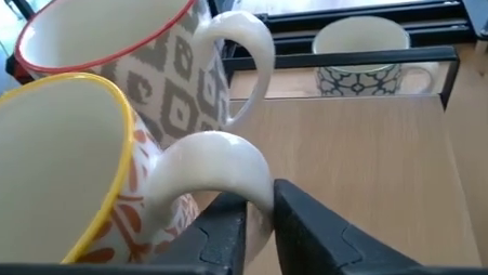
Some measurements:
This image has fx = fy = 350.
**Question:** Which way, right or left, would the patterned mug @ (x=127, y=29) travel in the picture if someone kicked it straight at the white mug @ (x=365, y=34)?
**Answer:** right

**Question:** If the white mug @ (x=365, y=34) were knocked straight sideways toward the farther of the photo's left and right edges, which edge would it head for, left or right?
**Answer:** left

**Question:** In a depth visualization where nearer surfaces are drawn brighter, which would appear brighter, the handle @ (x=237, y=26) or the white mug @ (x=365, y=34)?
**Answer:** the handle

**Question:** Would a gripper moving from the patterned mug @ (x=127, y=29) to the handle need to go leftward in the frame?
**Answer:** no

